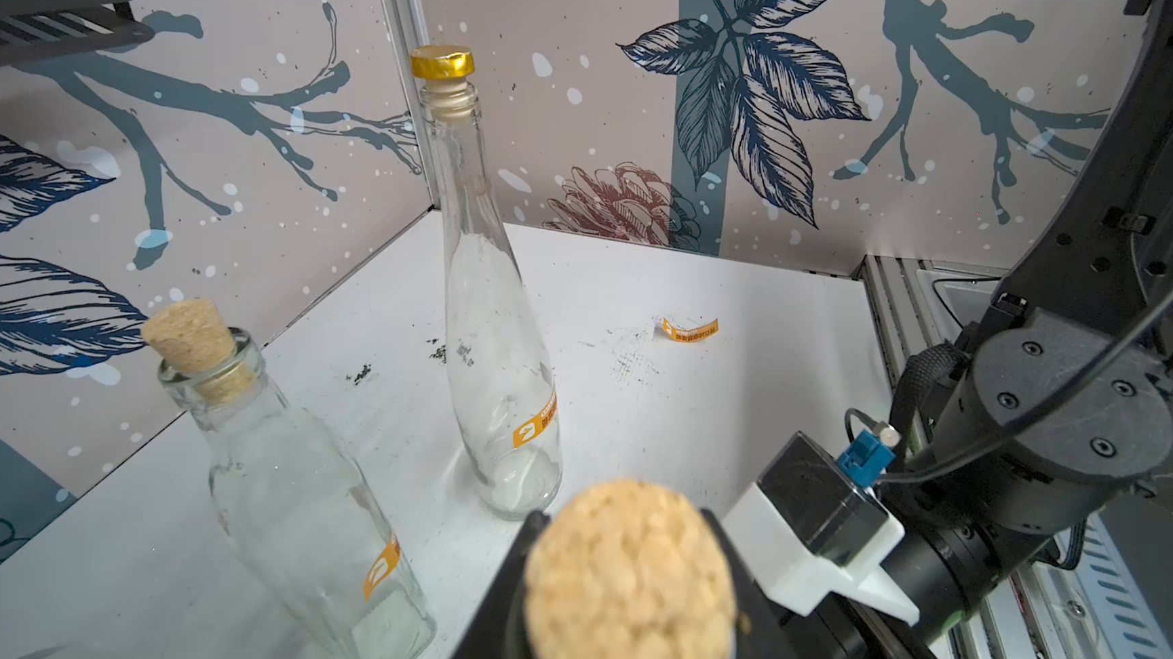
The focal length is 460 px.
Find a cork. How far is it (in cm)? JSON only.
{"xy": [631, 609], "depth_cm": 6.6}
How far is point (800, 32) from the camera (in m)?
0.549
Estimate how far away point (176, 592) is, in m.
0.344
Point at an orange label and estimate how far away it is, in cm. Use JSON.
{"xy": [541, 420], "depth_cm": 33.4}
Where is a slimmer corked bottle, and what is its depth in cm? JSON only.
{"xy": [301, 519], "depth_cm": 20.6}
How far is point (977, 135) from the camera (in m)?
0.568
